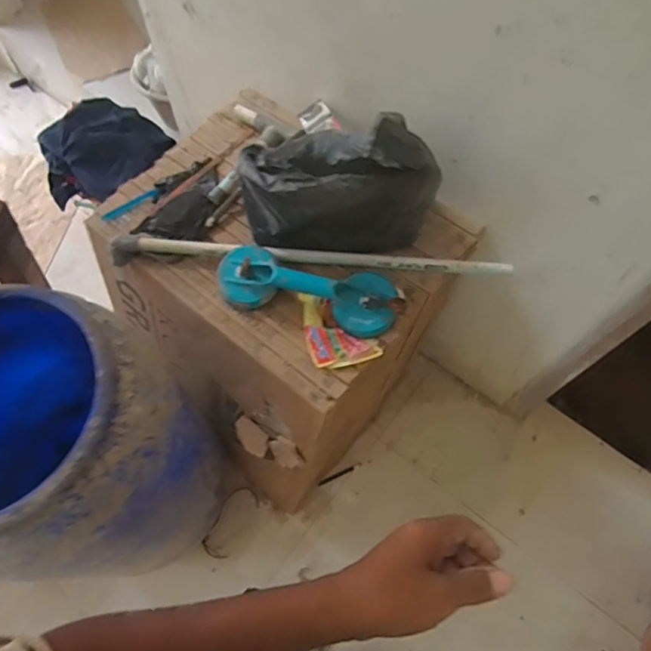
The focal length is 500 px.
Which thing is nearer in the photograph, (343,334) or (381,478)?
(343,334)

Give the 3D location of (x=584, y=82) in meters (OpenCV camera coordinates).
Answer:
(0.336, -0.314, 0.667)

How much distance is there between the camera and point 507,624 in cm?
115.9

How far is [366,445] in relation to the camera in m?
1.367

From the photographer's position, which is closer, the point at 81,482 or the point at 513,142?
the point at 81,482

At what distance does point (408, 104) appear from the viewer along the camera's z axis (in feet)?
2.862

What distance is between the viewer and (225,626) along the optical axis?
12.51 inches

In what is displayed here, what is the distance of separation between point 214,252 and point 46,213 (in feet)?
3.691

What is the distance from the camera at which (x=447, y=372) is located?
1462mm

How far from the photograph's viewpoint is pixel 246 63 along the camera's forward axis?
107.3 cm

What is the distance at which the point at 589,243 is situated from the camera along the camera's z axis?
0.853 meters

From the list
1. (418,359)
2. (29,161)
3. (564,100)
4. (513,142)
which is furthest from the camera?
(29,161)

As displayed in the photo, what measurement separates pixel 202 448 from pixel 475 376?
0.843 meters

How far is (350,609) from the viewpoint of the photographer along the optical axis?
1.049ft

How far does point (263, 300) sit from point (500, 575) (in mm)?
605

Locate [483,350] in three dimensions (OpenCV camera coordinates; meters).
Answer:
(0.418, 0.069, 1.325)

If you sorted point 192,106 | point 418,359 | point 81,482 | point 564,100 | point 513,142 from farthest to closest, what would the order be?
point 418,359 → point 192,106 → point 513,142 → point 564,100 → point 81,482

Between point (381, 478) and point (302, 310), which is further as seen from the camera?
point (381, 478)

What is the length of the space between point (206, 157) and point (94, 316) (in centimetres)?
48.3

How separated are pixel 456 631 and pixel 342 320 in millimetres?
844

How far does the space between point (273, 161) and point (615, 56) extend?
0.474 meters

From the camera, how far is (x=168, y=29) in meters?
1.142

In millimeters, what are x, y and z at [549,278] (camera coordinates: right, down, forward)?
(431, -90, 975)
